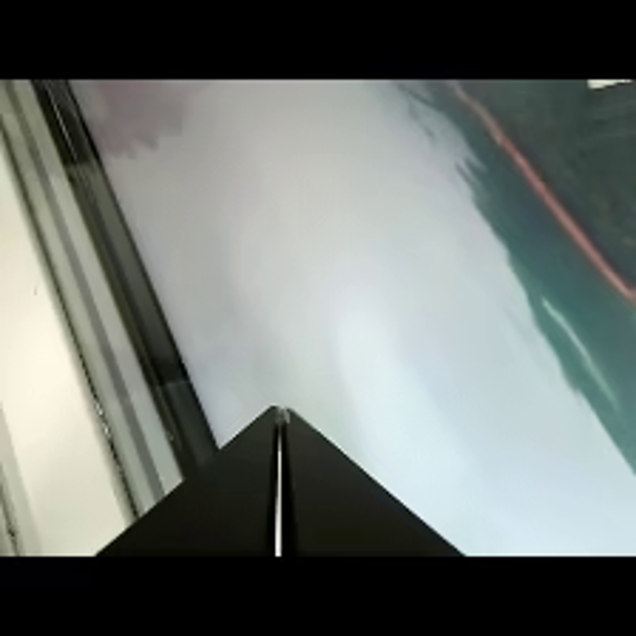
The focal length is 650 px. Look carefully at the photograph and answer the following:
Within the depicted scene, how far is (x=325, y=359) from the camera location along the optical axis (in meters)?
0.414

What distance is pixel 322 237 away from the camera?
0.435 metres

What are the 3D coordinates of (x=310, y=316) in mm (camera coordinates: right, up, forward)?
(23, 24, 424)

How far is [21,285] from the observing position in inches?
20.86

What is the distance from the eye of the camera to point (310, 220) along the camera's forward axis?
441mm

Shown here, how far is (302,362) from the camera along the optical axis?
1.376ft

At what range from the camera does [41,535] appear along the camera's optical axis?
45.3 centimetres

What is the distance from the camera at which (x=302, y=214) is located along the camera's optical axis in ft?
1.457

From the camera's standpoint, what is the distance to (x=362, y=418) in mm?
397

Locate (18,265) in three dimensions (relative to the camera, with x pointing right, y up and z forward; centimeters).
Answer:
(-21.2, 7.2, 53.7)

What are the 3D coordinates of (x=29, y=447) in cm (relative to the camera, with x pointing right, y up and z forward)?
(-18.1, -6.9, 47.9)

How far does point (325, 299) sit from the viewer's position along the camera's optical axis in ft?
1.389
